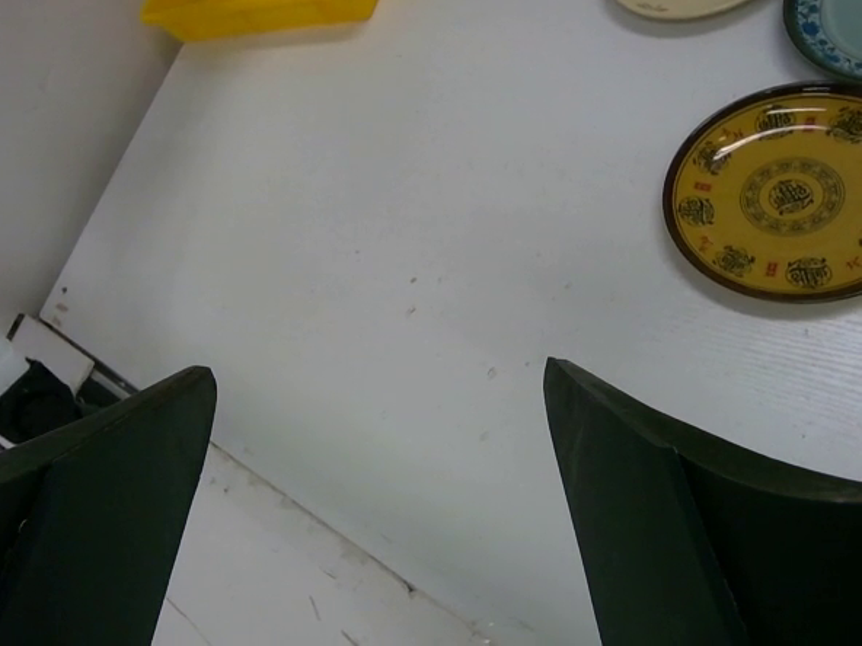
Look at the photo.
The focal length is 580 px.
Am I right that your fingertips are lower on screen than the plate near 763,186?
Yes.
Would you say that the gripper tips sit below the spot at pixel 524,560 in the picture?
No.
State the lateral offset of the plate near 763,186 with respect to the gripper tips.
24.3cm right or so.
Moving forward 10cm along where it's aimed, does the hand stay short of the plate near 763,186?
Yes.
